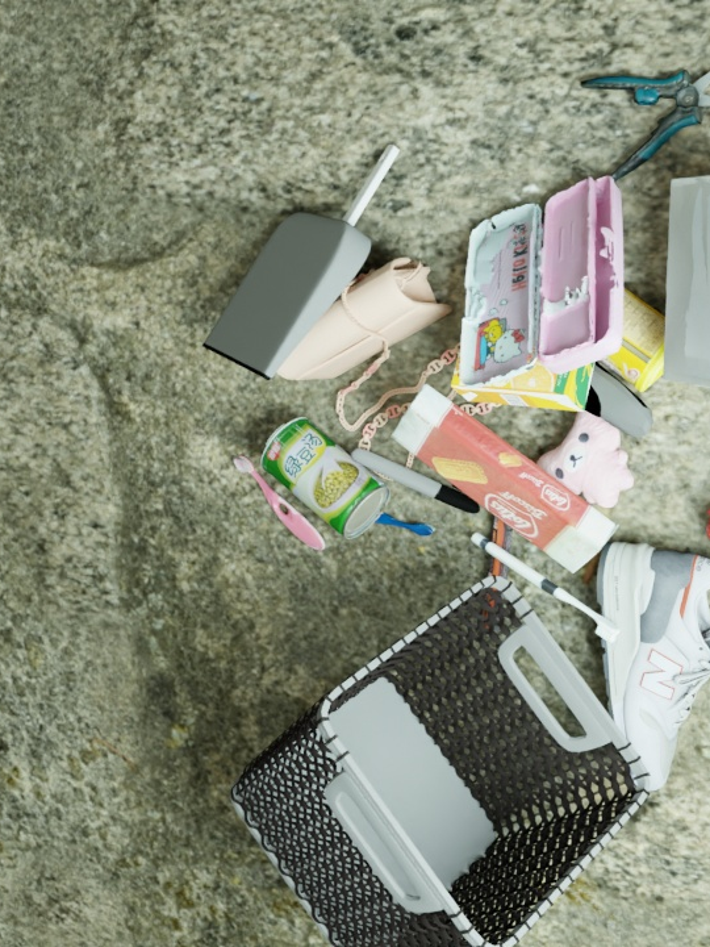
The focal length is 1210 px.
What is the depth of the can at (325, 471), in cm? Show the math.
Endpoints: (271, 434), (376, 522)
Real span ≈ 13.7 cm
Span in the image = √((376 − 271)² + (522 − 434)²) = 137 px
Depth = focal length × real span / span in the image = 1210 × 13.7 / 137 = 121.0 cm
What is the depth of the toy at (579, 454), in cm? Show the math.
Endpoints: (565, 437), (631, 487)
Real span ≈ 7.8 cm
Span in the image = √((631 − 565)² + (487 − 437)²) = 83 px
Depth = focal length × real span / span in the image = 1210 × 7.8 / 83 = 113.7 cm
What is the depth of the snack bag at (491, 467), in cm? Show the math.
Endpoints: (407, 408), (600, 551)
Real span ≈ 22.5 cm
Span in the image = √((600 − 407)² + (551 − 408)²) = 240 px
Depth = focal length × real span / span in the image = 1210 × 22.5 / 240 = 113.4 cm
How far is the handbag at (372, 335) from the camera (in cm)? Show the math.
Endpoints: (295, 381), (417, 260)
Real span ≈ 16.2 cm
Span in the image = √((417 − 295)² + (381 − 260)²) = 172 px
Depth = focal length × real span / span in the image = 1210 × 16.2 / 172 = 114.0 cm
